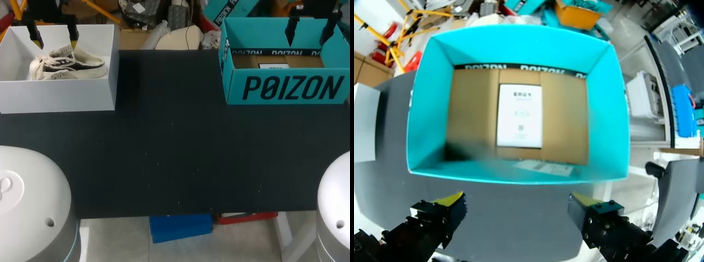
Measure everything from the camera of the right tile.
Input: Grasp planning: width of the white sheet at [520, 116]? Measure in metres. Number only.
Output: 0.112
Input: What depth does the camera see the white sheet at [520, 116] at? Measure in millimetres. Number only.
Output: 347
